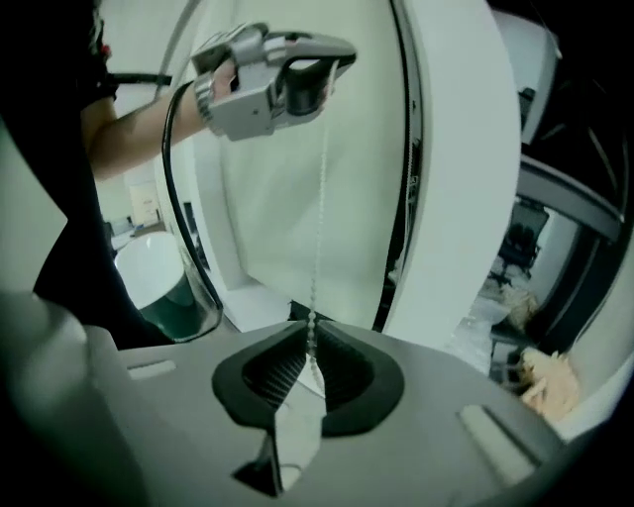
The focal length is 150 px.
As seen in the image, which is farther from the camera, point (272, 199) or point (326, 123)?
point (272, 199)

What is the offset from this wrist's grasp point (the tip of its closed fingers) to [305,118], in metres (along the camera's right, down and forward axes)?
(-0.007, -0.227, 0.055)

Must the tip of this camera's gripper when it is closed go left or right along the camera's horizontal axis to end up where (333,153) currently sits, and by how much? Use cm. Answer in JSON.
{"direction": "right", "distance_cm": 4.7}

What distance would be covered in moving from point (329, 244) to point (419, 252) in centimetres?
26.5

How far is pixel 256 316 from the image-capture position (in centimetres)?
60.2

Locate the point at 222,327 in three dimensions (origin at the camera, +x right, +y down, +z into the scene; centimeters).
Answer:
(-69.4, 57.9, 92.9)

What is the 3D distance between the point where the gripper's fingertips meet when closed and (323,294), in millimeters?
366

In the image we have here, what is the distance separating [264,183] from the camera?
0.450 m

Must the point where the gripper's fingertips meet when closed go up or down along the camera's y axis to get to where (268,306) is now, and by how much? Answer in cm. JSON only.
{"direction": "down", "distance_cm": 21.0}

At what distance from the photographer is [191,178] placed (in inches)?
20.43

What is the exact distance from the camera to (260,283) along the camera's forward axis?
2.588 feet

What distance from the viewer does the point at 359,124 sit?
257 millimetres

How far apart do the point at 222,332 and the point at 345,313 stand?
3.219 feet

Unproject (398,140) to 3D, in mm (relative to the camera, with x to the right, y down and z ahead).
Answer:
(163, -215, 234)

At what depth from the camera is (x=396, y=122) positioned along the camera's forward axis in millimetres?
221

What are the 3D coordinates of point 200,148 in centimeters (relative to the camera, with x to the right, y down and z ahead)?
(-47.0, -41.2, 44.8)

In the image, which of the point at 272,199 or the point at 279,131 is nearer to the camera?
the point at 279,131

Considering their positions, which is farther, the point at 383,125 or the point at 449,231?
the point at 383,125

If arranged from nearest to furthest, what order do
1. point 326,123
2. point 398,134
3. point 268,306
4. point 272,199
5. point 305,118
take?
1. point 305,118
2. point 398,134
3. point 326,123
4. point 272,199
5. point 268,306

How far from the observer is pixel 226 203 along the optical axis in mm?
616

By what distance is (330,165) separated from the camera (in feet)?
1.066

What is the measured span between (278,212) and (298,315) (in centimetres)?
36.8

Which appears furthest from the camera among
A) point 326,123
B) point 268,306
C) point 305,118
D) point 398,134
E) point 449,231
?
point 268,306

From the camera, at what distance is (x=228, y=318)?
92.5 cm

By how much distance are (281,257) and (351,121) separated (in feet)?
1.474

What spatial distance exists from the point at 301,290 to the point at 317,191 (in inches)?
13.06

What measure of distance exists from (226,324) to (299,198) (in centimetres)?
108.8
